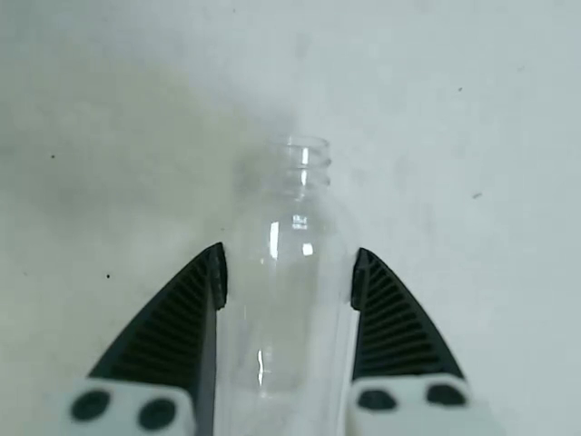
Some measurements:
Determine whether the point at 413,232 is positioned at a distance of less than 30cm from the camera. yes
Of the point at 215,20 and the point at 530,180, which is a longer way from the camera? The point at 530,180 sits farther back.
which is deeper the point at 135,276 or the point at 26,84 Looks like the point at 135,276.
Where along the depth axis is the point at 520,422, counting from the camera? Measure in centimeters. 17.8cm.
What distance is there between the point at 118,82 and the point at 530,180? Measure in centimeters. approx 14.1cm
